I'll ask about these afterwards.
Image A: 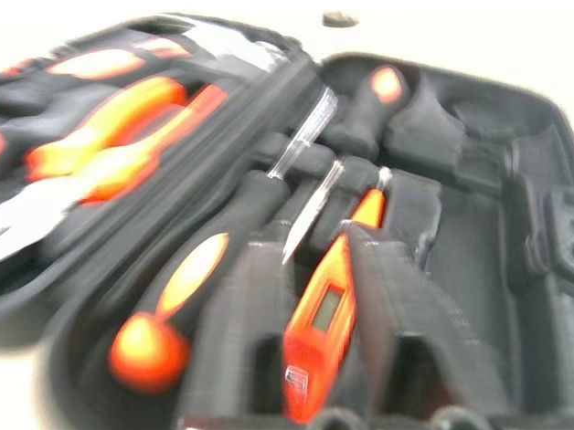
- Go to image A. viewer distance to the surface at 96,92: 18.4 centimetres
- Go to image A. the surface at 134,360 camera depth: 9.6 centimetres
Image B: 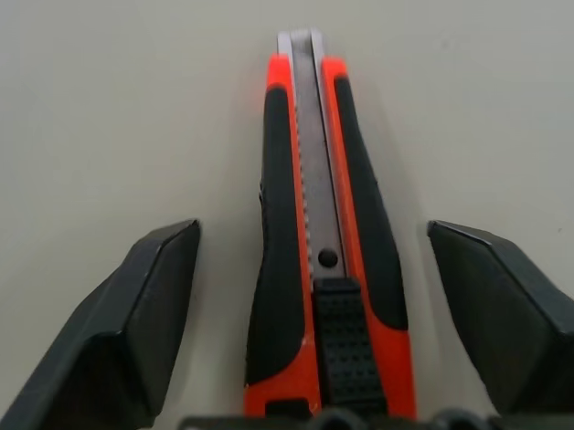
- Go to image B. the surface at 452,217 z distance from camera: 11.3 centimetres
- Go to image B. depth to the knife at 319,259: 9.1 centimetres
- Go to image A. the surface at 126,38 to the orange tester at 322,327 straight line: 23.0 centimetres
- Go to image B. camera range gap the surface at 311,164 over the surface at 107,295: 4.2 centimetres
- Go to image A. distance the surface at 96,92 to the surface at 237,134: 8.5 centimetres
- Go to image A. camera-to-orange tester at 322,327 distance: 10.4 centimetres
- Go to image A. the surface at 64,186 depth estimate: 13.4 centimetres
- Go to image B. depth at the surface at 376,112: 13.3 centimetres
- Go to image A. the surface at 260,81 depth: 19.8 centimetres
